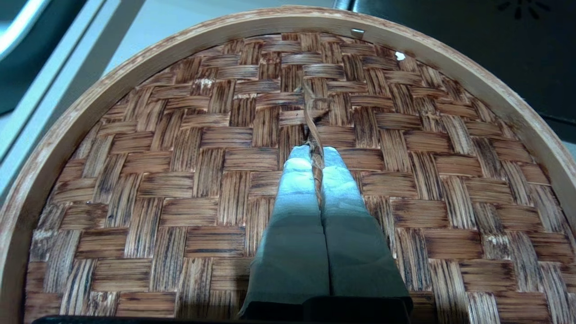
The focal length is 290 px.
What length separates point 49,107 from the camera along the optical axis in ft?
0.895

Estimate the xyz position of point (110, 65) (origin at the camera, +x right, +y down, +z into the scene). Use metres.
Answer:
(-0.195, -0.111, 0.317)

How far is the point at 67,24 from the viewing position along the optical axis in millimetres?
304

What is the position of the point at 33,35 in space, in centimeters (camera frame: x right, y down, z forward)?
(-24.7, -12.7, 28.2)

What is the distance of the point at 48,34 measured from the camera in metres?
0.291

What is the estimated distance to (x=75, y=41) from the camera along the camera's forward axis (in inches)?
11.71

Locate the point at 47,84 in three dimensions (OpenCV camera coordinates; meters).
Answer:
(-0.232, -0.079, 0.280)

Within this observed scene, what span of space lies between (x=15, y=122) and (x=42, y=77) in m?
0.050

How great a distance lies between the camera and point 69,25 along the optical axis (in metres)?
0.305

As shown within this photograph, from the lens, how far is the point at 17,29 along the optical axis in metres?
0.269

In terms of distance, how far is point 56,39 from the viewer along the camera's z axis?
297mm

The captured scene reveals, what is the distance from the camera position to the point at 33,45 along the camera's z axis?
28.3cm

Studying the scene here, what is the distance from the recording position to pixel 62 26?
301 mm
